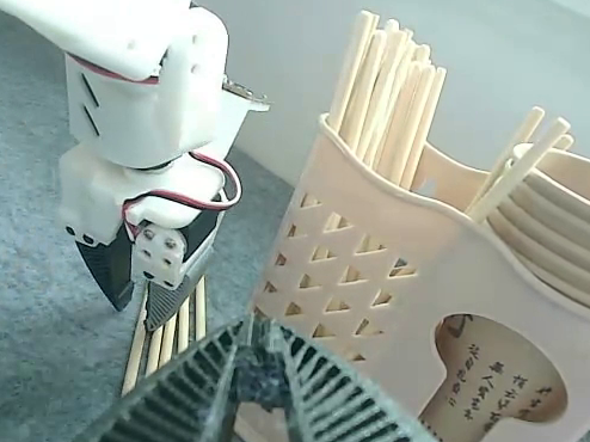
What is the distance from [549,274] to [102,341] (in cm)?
21.9

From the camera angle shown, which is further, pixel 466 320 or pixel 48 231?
pixel 48 231

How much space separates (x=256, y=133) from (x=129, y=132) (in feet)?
1.16

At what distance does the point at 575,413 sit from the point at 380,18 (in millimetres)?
375

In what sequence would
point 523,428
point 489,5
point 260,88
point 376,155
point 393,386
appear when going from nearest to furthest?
point 523,428
point 393,386
point 376,155
point 489,5
point 260,88

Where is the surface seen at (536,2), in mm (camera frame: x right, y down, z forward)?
(179, -161, 401)

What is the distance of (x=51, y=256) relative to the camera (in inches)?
12.68

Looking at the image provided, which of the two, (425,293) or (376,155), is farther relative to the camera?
(376,155)

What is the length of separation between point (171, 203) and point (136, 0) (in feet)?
0.27

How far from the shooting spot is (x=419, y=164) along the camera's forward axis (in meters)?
0.26

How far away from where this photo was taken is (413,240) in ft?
0.64

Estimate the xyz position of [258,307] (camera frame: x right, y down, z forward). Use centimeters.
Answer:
(-1.7, 4.0, 24.9)

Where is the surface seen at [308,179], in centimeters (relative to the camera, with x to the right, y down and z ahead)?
(0.6, -1.7, 21.8)

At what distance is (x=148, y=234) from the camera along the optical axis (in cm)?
23.2

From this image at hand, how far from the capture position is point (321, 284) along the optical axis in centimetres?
22.5

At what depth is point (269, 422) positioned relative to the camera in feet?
0.85

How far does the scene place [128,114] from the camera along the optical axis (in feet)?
0.68

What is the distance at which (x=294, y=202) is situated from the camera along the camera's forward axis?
0.739 feet

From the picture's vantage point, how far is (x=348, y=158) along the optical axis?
0.20 m

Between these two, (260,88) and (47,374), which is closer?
(47,374)

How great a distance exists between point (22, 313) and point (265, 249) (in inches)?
7.44

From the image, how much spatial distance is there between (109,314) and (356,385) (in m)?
0.23

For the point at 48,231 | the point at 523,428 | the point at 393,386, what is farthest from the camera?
the point at 48,231
